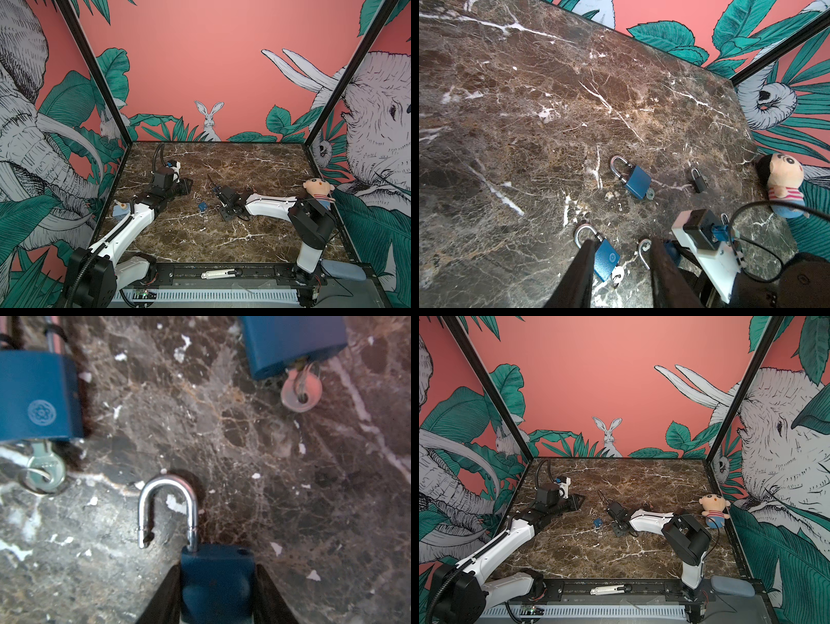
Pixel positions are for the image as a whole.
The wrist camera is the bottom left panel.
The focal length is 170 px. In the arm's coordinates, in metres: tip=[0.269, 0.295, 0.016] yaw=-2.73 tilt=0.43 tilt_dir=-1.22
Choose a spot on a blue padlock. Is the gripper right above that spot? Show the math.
Blue padlock: pixel (217, 582)
Spot straight below the gripper: (212, 574)
Gap right in the image ≈ 0.002 m
Gap up in the image ≈ 0.004 m
Image right, in the arm's axes = (cos(yaw), sin(yaw)) = (cos(-2.73), sin(-2.73)) = (-0.916, -0.400)
Image up, in the arm's axes = (-sin(yaw), cos(yaw)) = (0.400, -0.916)
Move = gap right × image right + gap up × image up = 0.002 × (-0.916, -0.400) + 0.004 × (0.400, -0.916) = (0.000, -0.004) m
New position = tip + move = (0.269, 0.295) + (0.000, -0.004) = (0.269, 0.291) m
Distance to move = √(0.000² + (-0.004)²) = 0.004 m
Lined up (within 0.02 m)? 0.004 < 0.02, so yes
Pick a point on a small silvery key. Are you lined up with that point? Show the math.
Small silvery key: pixel (46, 470)
Spot straight below the gripper: (212, 574)
Gap right in the image ≈ -0.079 m
Gap up in the image ≈ 0.053 m
Image right, in the arm's axes = (cos(yaw), sin(yaw)) = (cos(-2.73), sin(-2.73)) = (-0.916, -0.400)
Image up, in the arm's axes = (-sin(yaw), cos(yaw)) = (0.400, -0.916)
Move = gap right × image right + gap up × image up = -0.079 × (-0.916, -0.400) + 0.053 × (0.400, -0.916) = (0.094, -0.017) m
New position = tip + move = (0.269, 0.295) + (0.094, -0.017) = (0.363, 0.278) m
Distance to move = √(0.094² + (-0.017)²) = 0.096 m
Lined up (within 0.02 m)? 0.096 ≥ 0.02, so no
